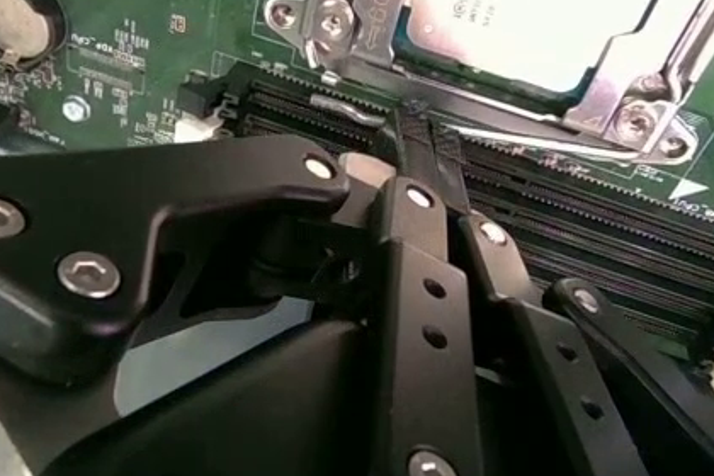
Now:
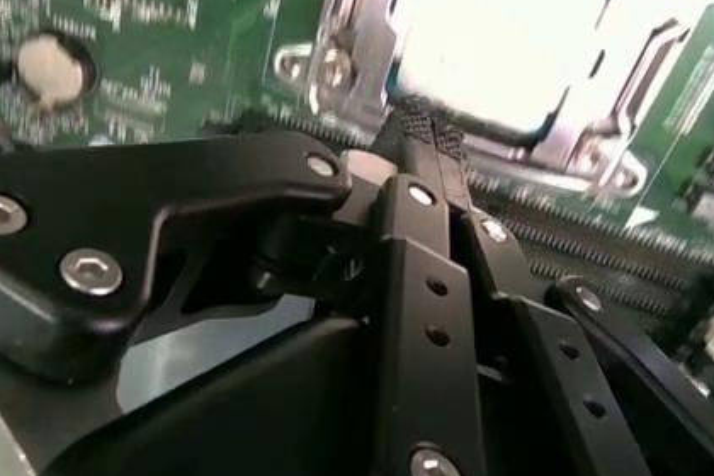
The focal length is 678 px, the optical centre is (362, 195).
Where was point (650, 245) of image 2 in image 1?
[697, 221]
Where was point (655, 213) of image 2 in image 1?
[705, 185]
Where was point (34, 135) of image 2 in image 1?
[4, 93]
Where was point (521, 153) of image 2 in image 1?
[551, 117]
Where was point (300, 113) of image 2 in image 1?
[295, 68]
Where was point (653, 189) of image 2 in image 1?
[705, 158]
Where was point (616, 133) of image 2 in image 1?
[665, 93]
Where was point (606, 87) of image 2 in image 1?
[657, 38]
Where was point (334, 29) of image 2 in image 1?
out of view
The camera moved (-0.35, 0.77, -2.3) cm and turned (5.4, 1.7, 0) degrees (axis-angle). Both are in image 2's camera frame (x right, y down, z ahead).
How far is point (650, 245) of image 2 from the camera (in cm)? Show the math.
In image 1: (697, 221)
Lens distortion: small
Without the rotation = (697, 221) rotated by (-5.4, -1.7, 0) degrees = (675, 285)
Disparity in y = 285 - 245 = 40 px
Pixels from centre = 285 - 195 = 90 px
Depth = (focal length * move down - pixels from centre * move ahead) / disparity = (678 * 0.77 - 90 * (-2.3)) / 40 = (522.06 - (-207)) / 40 = 729.06 / 40 = 18.2 cm
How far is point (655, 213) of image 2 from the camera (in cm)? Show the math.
In image 1: (705, 185)
Lens distortion: small
Without the rotation = (705, 185) rotated by (-5.4, -1.7, 0) degrees = (681, 249)
Disparity in y = 249 - 213 = 36 px
Pixels from centre = 249 - 195 = 54 px
Depth = (focal length * move down - pixels from centre * move ahead) / disparity = (678 * 0.77 - 54 * (-2.3)) / 36 = (522.06 - (-124.2)) / 36 = 646.26 / 36 = 18.0 cm
